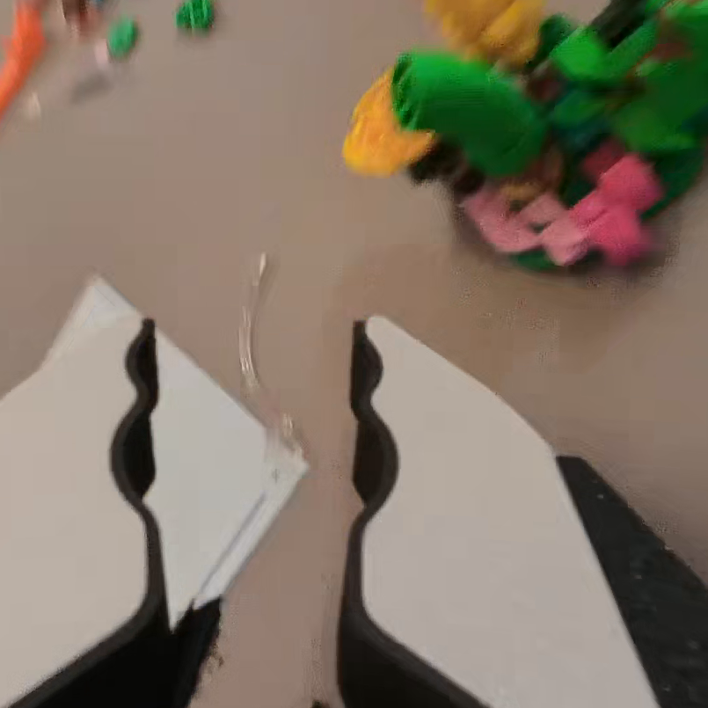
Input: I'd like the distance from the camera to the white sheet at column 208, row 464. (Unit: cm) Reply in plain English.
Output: The white sheet at column 208, row 464 appears at a camera distance of 20.9 centimeters.
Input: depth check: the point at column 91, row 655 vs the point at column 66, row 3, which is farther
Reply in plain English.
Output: Of the point at column 91, row 655 and the point at column 66, row 3, the camera is farther from the point at column 66, row 3.
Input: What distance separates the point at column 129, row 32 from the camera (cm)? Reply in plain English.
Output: The distance from the camera to the point at column 129, row 32 is 29.0 centimeters.
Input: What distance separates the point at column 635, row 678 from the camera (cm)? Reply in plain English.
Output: The z-distance from the camera to the point at column 635, row 678 is 7.0 centimeters.
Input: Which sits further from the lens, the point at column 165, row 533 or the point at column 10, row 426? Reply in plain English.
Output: Of the two, the point at column 10, row 426 and the point at column 165, row 533, the farther is the point at column 165, row 533.
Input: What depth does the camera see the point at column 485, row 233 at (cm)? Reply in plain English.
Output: Along the camera's viewing axis, the point at column 485, row 233 is 18.6 centimeters out.
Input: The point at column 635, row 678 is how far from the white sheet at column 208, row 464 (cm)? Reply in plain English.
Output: The 3D distance between the white sheet at column 208, row 464 and the point at column 635, row 678 comes to 15.6 centimeters.
